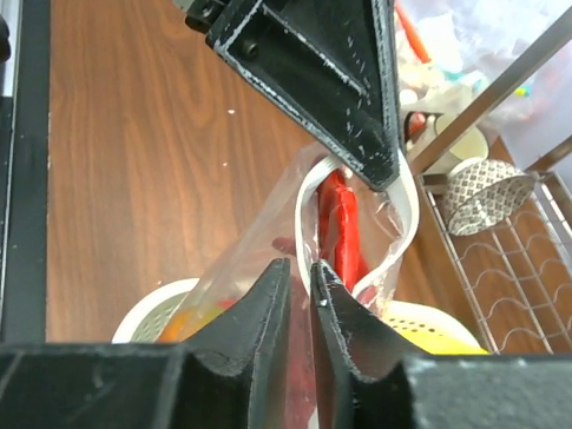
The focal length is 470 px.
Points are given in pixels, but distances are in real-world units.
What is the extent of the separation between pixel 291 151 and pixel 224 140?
9.1cm

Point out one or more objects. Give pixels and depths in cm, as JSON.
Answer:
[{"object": "zipper", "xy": [411, 211], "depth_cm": 17.5}, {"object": "lobster", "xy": [340, 223], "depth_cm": 16.4}]

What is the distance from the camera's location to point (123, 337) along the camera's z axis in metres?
0.36

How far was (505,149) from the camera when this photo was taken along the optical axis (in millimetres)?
781

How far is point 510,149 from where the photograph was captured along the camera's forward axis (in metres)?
0.79

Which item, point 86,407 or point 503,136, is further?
point 503,136

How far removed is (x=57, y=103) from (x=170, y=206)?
0.18 metres

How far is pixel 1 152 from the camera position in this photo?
48.8 centimetres

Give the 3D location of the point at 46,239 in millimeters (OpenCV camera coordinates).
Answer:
(-235, 25, 462)

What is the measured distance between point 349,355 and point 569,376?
4.5 centimetres

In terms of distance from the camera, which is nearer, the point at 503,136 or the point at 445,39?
the point at 445,39

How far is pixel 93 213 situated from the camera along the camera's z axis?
0.49 meters

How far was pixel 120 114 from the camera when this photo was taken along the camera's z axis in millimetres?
562

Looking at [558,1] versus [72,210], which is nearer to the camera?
[72,210]

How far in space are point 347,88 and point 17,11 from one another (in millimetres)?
584

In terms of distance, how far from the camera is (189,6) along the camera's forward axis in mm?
159

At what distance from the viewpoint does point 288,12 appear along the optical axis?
0.566 ft

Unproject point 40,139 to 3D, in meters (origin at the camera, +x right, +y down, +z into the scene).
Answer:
(-0.268, -0.082, 0.514)
